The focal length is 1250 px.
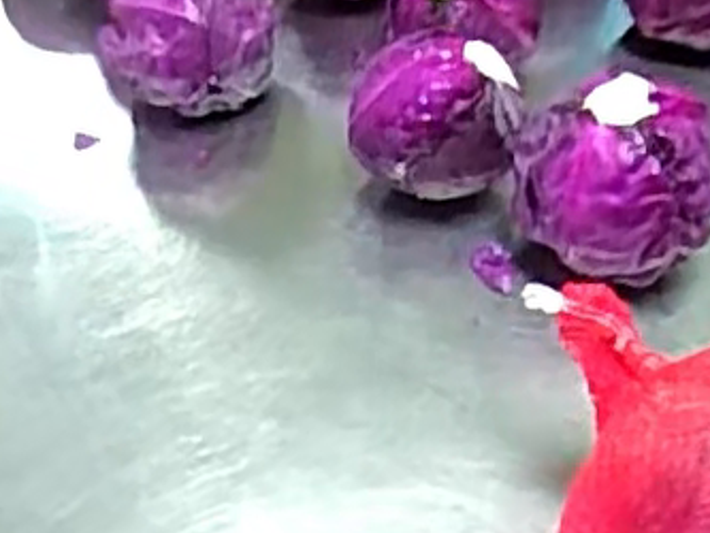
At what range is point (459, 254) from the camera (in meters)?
0.73

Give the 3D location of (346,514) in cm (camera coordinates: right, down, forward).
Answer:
(-0.5, 12.1, 60.9)

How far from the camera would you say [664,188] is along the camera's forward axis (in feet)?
2.12

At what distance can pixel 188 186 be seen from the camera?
78.9 centimetres

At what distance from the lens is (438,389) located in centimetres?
66.0

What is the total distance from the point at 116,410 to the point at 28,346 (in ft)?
0.22

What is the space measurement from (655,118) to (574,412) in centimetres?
15.6

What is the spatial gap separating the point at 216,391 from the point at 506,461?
154 mm

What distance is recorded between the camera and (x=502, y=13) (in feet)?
2.55

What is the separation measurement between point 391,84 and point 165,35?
152 mm

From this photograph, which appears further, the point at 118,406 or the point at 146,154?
the point at 146,154

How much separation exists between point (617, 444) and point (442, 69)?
26.9 cm

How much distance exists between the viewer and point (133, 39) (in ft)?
2.52

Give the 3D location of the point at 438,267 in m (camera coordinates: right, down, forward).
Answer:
(0.048, 0.001, 0.728)

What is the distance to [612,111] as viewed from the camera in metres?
0.68

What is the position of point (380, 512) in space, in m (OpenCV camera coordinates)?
(0.012, 0.120, 0.612)

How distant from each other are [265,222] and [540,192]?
17.9 centimetres

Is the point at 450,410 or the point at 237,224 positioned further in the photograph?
the point at 237,224

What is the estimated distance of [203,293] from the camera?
2.314 ft

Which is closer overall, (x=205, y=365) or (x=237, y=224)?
(x=205, y=365)

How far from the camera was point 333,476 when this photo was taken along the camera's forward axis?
622 millimetres
